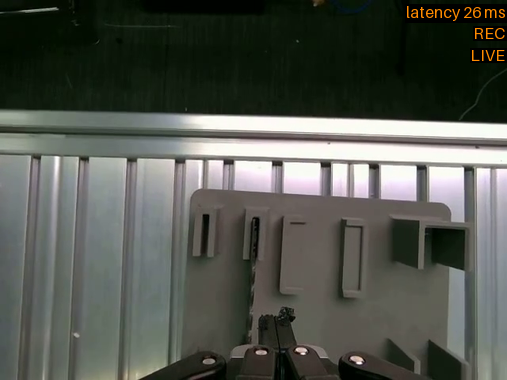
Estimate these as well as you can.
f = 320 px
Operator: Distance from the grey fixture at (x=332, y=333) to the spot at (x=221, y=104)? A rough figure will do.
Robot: about 938 mm
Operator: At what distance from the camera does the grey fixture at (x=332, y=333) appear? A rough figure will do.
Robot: about 243 mm
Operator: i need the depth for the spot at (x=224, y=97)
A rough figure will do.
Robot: about 1068 mm
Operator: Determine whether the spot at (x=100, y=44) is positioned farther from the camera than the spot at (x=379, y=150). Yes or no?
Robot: yes
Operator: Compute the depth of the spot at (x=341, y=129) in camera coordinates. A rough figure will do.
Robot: about 255 mm
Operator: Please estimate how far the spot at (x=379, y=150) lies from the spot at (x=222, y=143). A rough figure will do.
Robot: about 128 mm
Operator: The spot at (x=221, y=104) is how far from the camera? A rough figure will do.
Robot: about 1067 mm
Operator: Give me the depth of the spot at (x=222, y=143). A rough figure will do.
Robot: about 255 mm
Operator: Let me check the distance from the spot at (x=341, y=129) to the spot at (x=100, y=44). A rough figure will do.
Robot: about 1115 mm
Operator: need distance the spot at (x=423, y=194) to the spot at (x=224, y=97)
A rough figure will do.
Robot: about 908 mm
